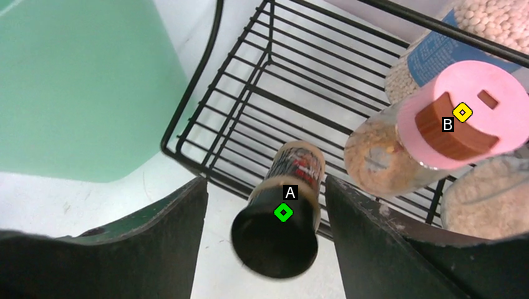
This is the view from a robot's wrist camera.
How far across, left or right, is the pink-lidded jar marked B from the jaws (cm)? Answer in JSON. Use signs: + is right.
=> {"right_cm": 8.8}
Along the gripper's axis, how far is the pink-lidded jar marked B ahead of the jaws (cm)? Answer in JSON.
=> {"answer_cm": 0.7}
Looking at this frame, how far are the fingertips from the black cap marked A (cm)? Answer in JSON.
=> {"answer_cm": 3.6}
